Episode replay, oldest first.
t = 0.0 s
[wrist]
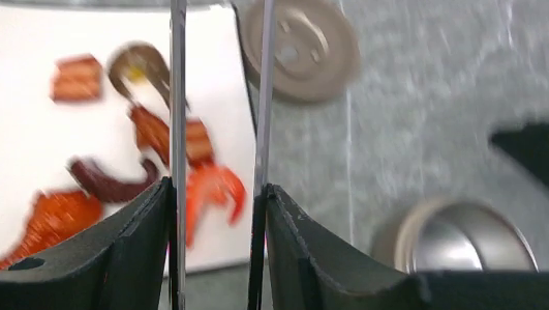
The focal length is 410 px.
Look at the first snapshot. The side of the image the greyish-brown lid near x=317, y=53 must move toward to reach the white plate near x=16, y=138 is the left.
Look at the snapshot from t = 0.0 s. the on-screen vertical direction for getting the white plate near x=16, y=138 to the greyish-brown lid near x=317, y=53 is up
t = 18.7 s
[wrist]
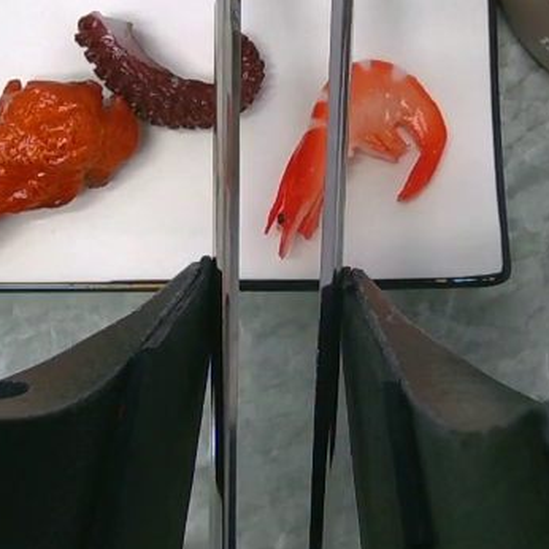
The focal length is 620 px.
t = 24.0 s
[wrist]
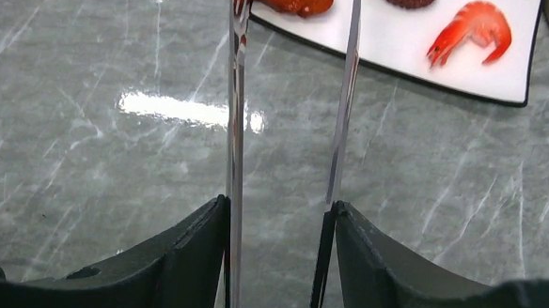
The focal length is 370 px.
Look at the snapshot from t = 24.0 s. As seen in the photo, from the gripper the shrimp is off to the right.
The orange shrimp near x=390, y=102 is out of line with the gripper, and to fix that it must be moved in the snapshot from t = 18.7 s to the left.
